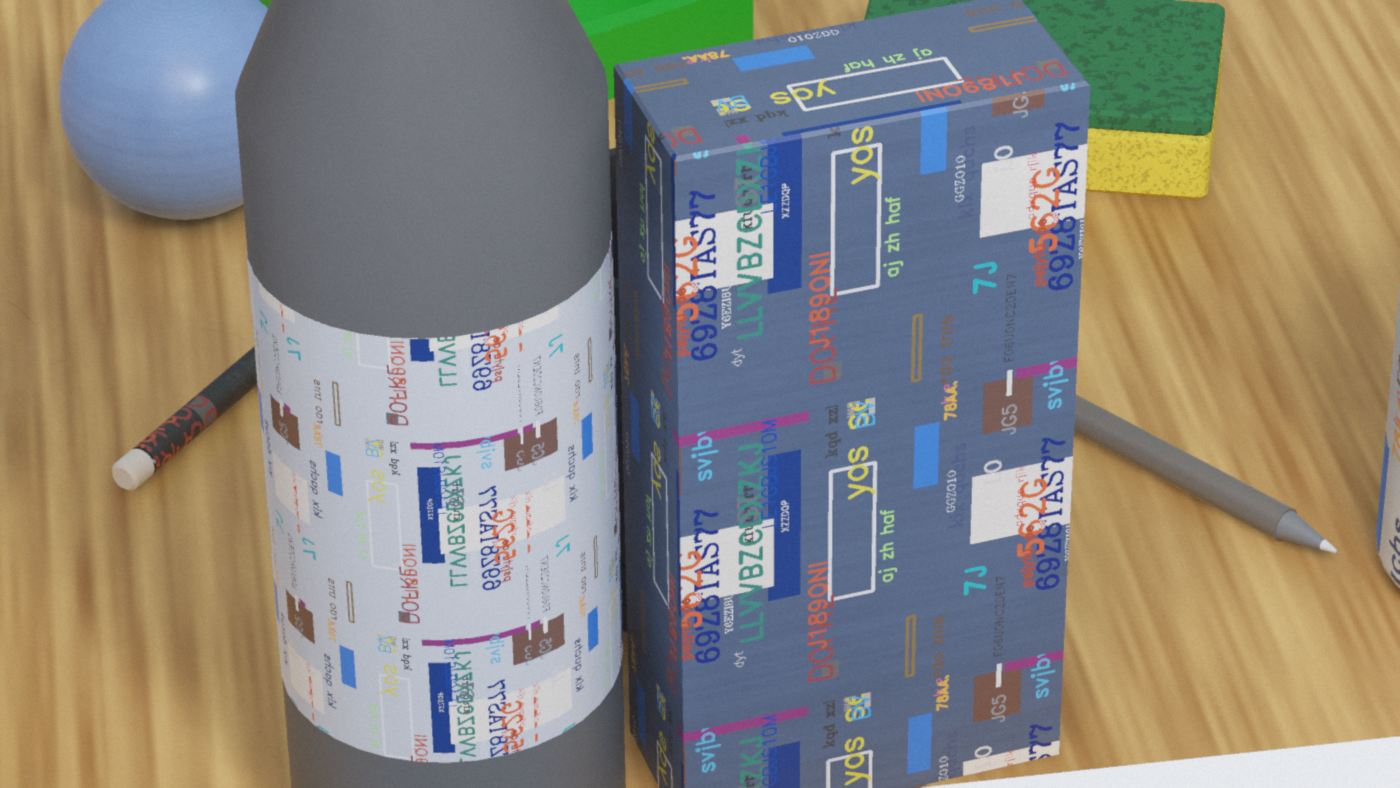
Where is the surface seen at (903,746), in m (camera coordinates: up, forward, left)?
(-0.080, 0.989, -0.046)

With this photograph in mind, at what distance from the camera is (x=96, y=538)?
108.0cm

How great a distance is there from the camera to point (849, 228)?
0.91 metres

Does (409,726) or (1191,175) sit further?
(1191,175)

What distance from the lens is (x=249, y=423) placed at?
1120mm

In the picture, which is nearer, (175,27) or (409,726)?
(409,726)

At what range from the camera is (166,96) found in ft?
3.79

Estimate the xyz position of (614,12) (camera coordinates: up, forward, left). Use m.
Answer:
(0.112, 1.286, 0.025)

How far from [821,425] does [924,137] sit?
7.1 cm

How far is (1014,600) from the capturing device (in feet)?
3.20

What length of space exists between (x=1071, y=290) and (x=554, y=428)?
0.381ft

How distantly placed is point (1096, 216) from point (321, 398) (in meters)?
0.36

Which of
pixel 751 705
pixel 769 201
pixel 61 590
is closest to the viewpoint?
pixel 769 201

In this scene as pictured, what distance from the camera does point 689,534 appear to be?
936 millimetres

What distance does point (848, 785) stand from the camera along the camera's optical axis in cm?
99.0

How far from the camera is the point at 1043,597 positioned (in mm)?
978

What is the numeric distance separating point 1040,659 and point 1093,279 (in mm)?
206
